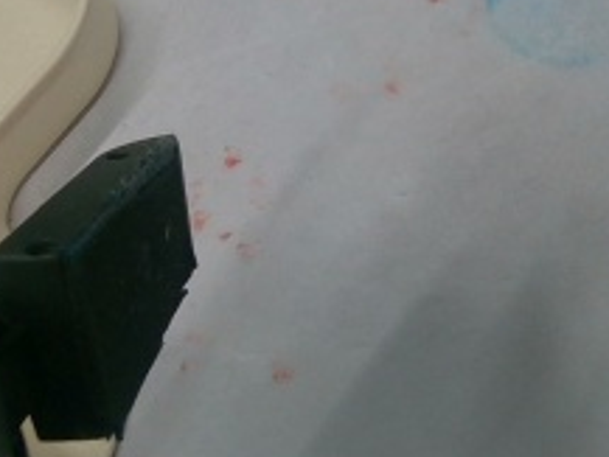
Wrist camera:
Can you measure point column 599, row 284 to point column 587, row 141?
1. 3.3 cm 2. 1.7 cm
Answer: 1
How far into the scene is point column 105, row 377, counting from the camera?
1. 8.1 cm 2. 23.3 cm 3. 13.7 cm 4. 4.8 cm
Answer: 1
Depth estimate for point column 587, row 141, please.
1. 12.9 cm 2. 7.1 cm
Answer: 1
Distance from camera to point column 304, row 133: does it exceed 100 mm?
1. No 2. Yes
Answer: 2
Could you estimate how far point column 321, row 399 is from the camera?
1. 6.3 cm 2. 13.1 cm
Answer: 2
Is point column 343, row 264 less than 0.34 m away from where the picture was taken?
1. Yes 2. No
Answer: 1
